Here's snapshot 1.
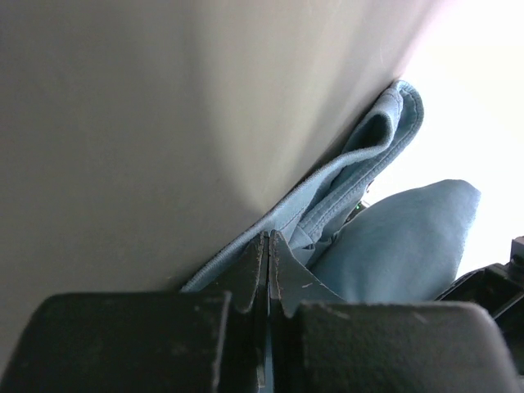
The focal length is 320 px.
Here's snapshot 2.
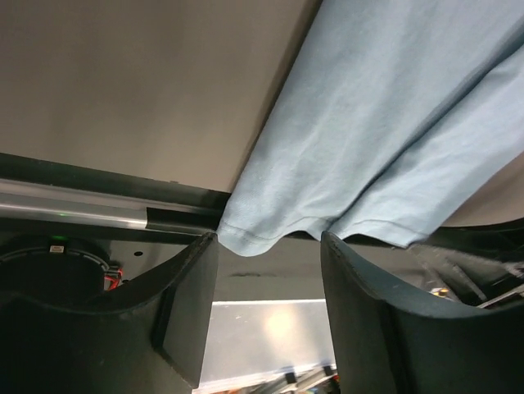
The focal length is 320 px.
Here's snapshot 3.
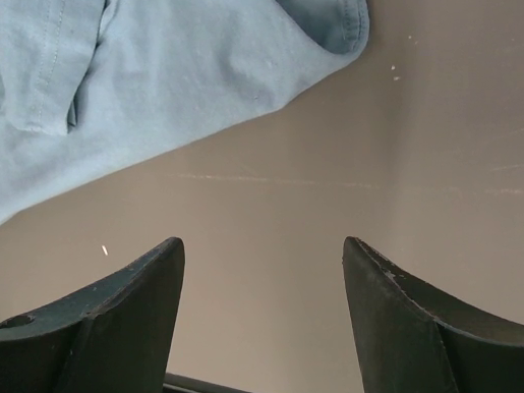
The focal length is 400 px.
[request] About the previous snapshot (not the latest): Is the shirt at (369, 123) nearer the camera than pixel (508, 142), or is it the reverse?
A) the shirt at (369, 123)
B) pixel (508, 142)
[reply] A) the shirt at (369, 123)
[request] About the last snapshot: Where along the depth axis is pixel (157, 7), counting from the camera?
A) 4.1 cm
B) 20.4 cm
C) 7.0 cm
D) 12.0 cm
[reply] B) 20.4 cm
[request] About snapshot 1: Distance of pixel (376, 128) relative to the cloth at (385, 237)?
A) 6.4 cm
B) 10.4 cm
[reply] A) 6.4 cm
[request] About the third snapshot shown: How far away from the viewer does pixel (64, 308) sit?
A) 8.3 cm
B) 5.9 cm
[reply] A) 8.3 cm
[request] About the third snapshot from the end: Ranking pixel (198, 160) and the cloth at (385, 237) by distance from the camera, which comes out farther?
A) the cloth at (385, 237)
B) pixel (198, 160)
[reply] A) the cloth at (385, 237)
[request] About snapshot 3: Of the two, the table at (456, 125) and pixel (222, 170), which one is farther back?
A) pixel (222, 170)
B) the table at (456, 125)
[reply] A) pixel (222, 170)
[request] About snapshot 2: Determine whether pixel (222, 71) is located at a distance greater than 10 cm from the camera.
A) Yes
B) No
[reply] A) Yes
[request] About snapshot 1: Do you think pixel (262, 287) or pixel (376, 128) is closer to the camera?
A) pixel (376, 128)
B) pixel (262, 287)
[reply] B) pixel (262, 287)
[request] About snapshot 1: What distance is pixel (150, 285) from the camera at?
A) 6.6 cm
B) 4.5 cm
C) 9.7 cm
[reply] C) 9.7 cm
